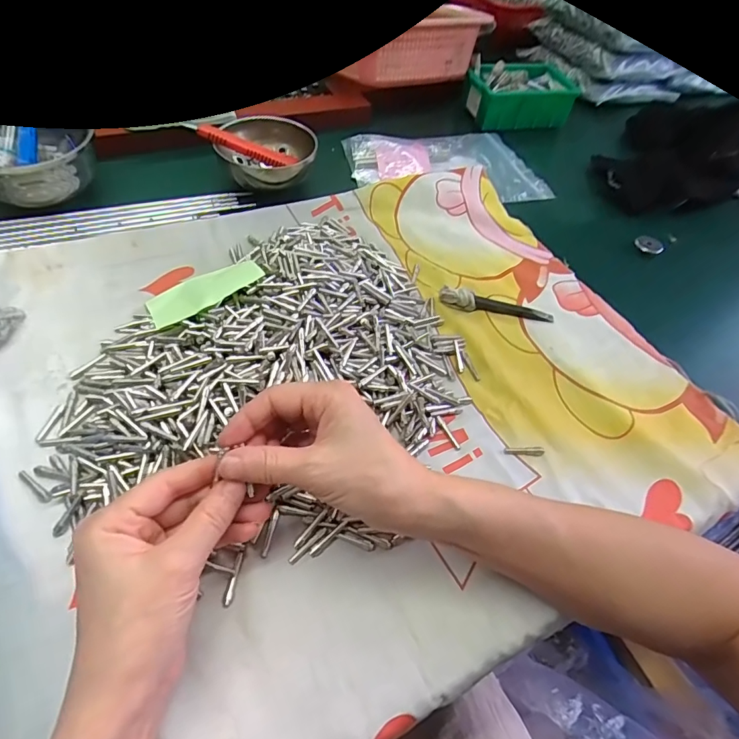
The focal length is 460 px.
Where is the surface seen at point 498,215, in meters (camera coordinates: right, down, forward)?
(0.145, -0.173, 0.519)

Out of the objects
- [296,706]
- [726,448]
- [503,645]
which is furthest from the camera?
[726,448]

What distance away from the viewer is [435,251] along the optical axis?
1.559 feet

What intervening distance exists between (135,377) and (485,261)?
338mm

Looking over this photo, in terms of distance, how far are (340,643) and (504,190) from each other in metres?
0.514

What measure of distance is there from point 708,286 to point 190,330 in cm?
77.5

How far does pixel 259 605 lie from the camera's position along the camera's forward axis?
0.873 feet

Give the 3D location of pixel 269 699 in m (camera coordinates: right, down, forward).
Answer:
(-0.052, 0.171, 0.240)

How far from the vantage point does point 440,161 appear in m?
0.580

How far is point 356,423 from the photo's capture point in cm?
24.0

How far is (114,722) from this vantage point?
0.606 feet

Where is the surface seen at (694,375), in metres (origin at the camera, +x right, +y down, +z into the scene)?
(0.618, 0.011, 0.880)

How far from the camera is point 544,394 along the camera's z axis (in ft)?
1.227

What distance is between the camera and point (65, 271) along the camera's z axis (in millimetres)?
404

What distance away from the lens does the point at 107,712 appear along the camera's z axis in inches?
7.26

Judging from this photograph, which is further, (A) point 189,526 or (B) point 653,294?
(B) point 653,294

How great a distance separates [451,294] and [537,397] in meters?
0.121

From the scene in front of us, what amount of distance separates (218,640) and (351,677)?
0.249 feet

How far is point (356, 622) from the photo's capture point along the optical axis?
0.266 metres

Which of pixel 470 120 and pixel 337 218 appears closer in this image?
pixel 337 218

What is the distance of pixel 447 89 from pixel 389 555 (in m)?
0.622

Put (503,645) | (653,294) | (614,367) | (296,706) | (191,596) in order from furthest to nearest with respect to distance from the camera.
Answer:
(653,294), (614,367), (503,645), (296,706), (191,596)

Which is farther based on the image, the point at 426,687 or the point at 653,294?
the point at 653,294
